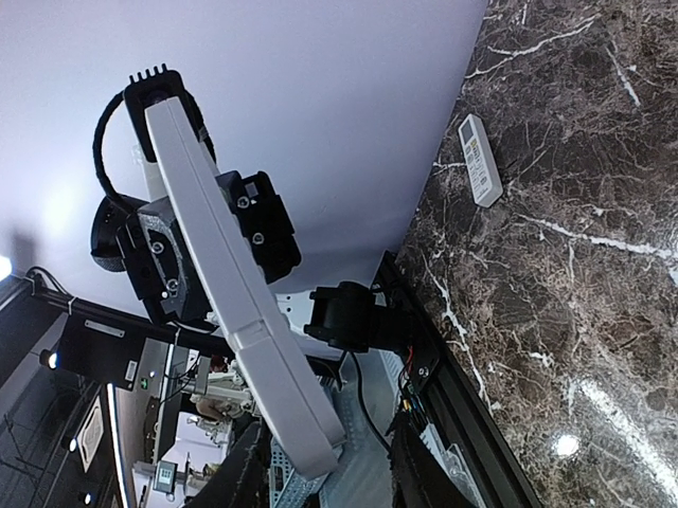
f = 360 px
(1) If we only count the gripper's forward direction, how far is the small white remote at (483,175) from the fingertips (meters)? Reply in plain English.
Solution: Counting only the direction the gripper points, the small white remote at (483,175) is ahead of the jaw tips by 0.343 m.
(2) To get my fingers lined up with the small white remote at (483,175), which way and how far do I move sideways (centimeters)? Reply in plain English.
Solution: The off-center distance of the small white remote at (483,175) from the gripper centerline is 18.4 cm right.
